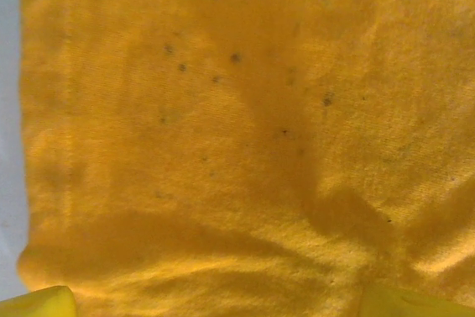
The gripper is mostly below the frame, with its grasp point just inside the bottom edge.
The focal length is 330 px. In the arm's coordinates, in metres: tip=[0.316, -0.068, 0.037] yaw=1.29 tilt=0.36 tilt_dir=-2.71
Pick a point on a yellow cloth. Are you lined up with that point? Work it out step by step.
Yellow cloth: at (253, 149)
Where the gripper would land: (229, 274)
Offset right in the picture ≈ 0.009 m
Offset up in the picture ≈ 0.042 m
Picture right, in the arm's axes = (cos(yaw), sin(yaw)) = (cos(1.29), sin(1.29)) = (0.277, 0.961)
Picture up, in the arm's axes = (-sin(yaw), cos(yaw)) = (-0.961, 0.277)
Move = offset right · picture right + offset up · picture up = 0.009 · (0.277, 0.961) + 0.042 · (-0.961, 0.277) = (-0.038, 0.020) m
Goal = tip + move = (0.316, -0.068) + (-0.038, 0.020) = (0.278, -0.048) m
Distance to move = √((-0.038)² + 0.020²) = 0.043 m
Lined up (within 0.02 m)? 0.043 ≥ 0.02, so no
